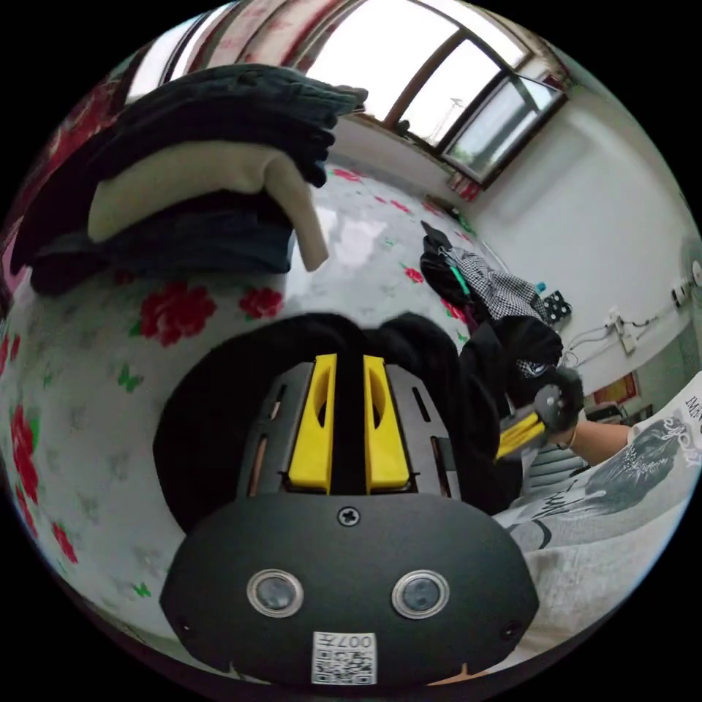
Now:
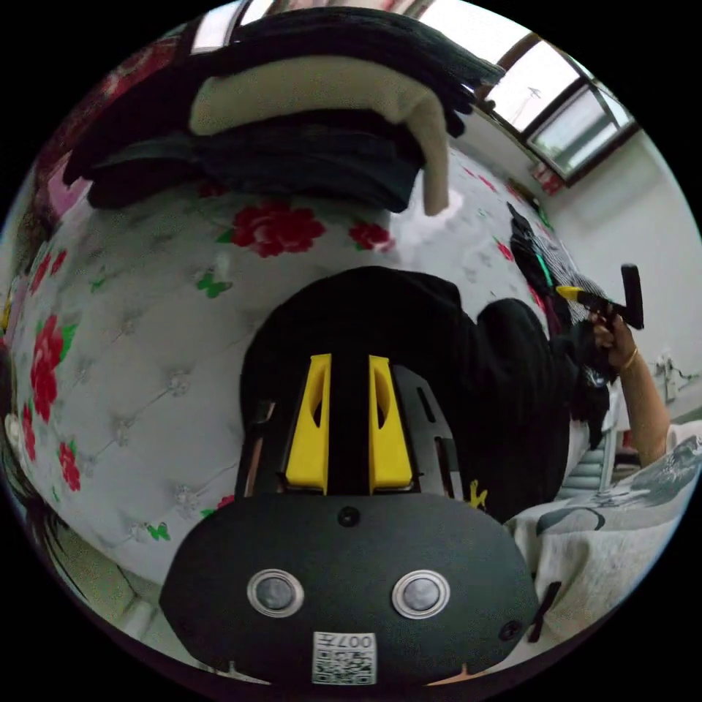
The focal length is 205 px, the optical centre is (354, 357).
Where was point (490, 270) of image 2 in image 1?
[394, 300]
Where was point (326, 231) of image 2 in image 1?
[218, 308]
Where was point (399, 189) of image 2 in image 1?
[272, 256]
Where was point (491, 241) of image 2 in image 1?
[396, 269]
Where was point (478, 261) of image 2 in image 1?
[380, 294]
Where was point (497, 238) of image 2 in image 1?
[405, 264]
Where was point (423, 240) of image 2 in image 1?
[315, 292]
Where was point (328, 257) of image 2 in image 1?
[220, 336]
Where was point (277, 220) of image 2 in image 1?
[175, 305]
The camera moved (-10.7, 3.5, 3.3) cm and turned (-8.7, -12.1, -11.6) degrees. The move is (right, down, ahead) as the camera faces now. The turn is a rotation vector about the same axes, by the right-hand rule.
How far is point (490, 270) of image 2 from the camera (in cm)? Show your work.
In image 1: (394, 300)
Lens distortion: too large to triangulate
Depth by eye ~ 44.9 cm
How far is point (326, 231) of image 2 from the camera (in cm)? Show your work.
In image 1: (218, 308)
Lens distortion: too large to triangulate
Depth by eye ~ 32.4 cm
